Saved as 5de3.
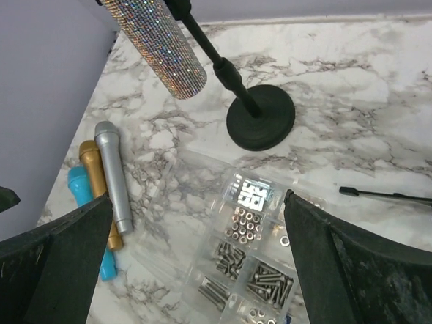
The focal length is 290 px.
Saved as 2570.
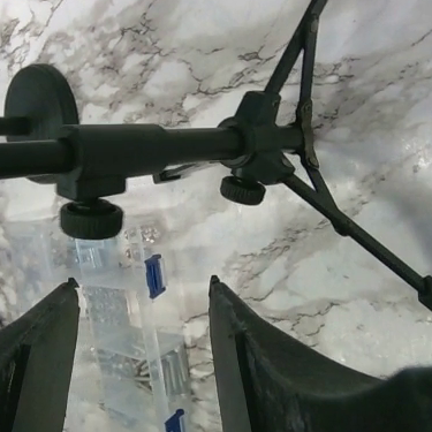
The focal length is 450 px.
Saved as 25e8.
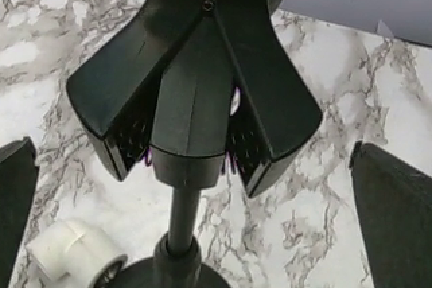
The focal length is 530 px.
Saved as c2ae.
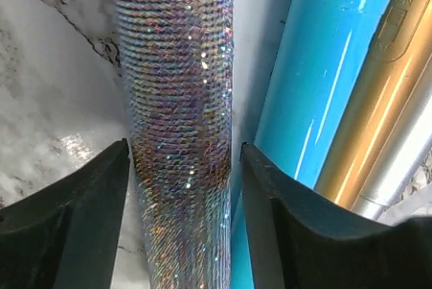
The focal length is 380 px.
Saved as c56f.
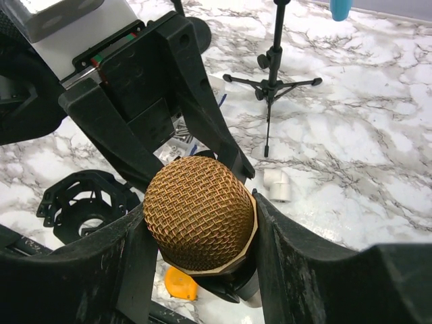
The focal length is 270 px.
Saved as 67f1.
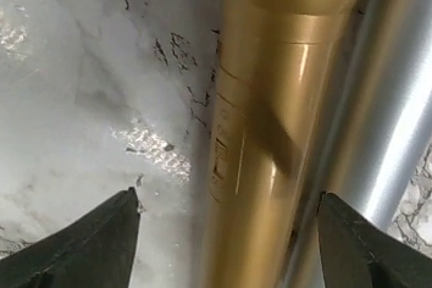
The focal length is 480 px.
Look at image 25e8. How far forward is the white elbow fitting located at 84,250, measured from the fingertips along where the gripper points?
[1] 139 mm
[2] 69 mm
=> [2]
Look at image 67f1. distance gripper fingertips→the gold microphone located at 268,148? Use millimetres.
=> 22 mm
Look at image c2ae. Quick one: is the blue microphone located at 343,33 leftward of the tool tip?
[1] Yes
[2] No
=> [2]
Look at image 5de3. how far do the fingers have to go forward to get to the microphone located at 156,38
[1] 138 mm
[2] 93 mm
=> [1]
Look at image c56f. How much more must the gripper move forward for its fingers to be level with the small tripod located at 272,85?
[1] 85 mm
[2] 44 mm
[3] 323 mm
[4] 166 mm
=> [3]
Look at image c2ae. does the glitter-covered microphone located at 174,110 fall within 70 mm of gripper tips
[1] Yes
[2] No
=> [1]
